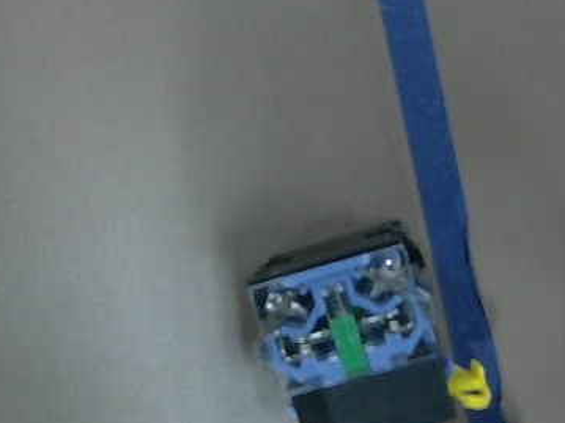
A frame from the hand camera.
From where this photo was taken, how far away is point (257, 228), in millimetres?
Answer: around 169 mm
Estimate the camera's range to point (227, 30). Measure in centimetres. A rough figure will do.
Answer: around 16 cm
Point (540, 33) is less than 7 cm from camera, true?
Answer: nope
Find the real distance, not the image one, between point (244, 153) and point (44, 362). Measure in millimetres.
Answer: around 71 mm
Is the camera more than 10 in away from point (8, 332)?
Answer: nope
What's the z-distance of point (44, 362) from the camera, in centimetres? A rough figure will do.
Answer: around 18 cm
